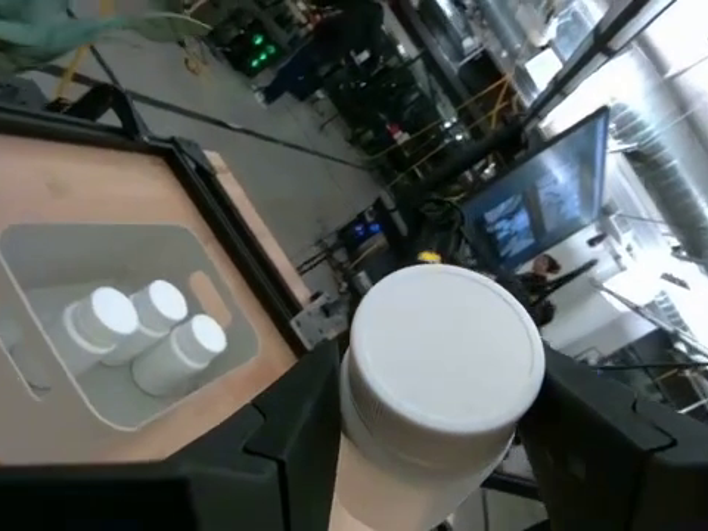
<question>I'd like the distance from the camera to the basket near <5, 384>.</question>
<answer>About 0.262 metres.</answer>
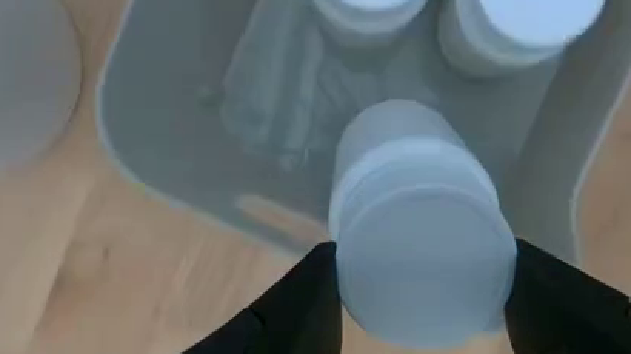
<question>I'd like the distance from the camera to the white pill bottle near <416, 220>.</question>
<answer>About 0.094 metres.</answer>
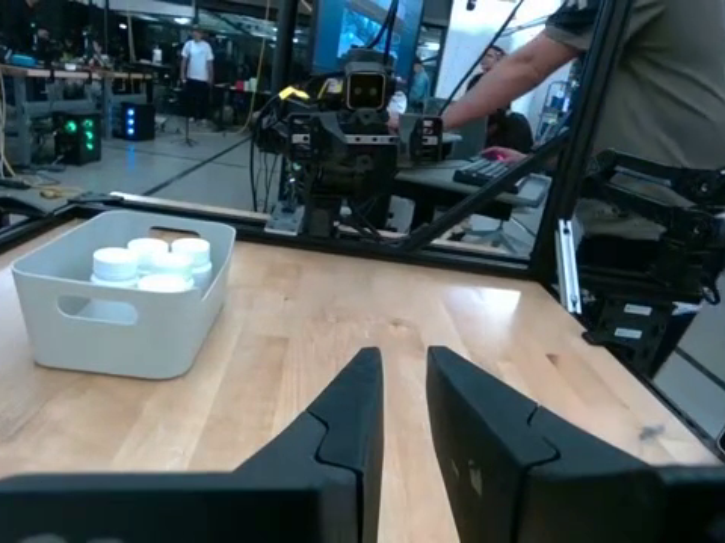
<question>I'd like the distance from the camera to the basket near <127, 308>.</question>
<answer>About 0.355 metres.</answer>
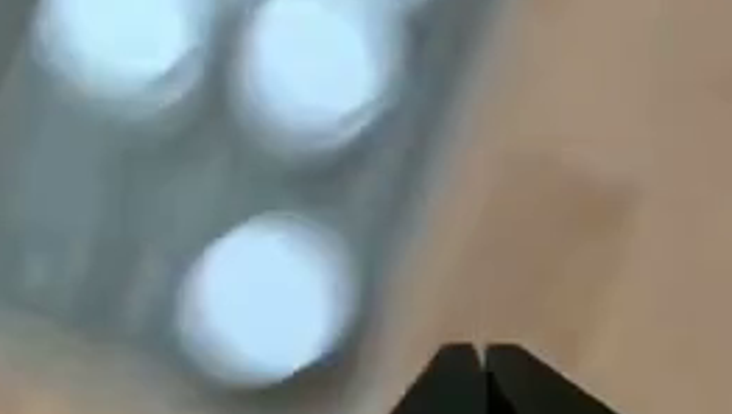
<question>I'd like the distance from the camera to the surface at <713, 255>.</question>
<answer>About 0.300 metres.</answer>
